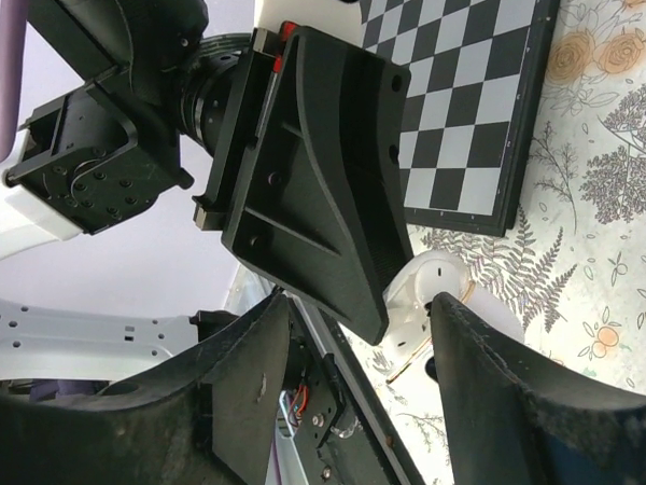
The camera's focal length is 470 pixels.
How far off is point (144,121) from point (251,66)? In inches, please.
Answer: 3.7 in.
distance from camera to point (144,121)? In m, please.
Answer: 0.258 m.
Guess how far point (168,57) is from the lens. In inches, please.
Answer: 9.0 in.
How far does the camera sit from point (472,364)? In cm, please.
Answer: 9.0 cm.
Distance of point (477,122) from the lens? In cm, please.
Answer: 36.2 cm.
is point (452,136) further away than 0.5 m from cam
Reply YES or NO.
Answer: NO.
